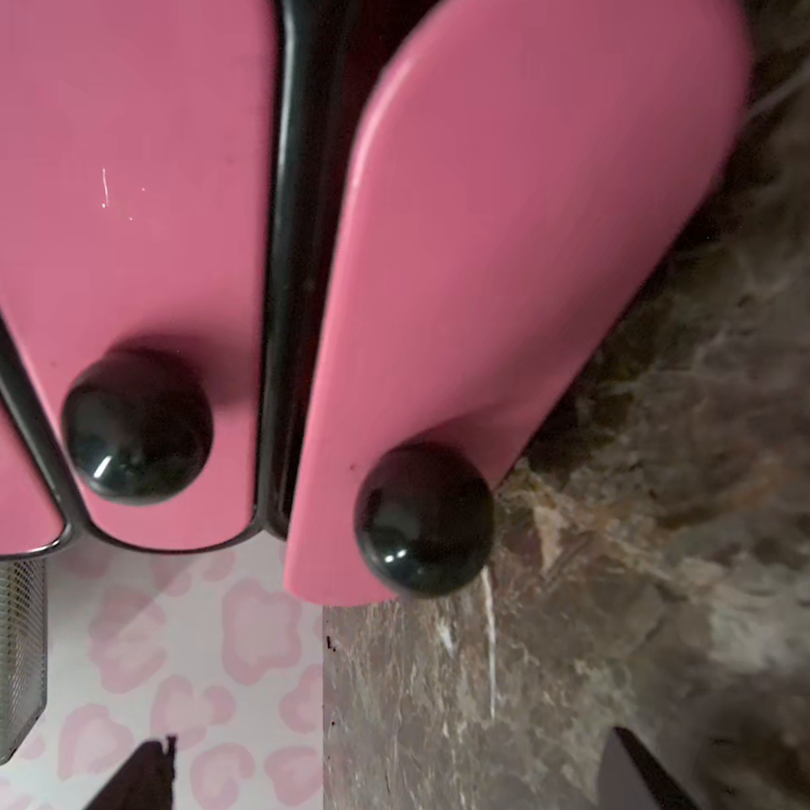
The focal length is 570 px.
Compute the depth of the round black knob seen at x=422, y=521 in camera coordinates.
4.4in
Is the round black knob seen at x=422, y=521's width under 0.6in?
No
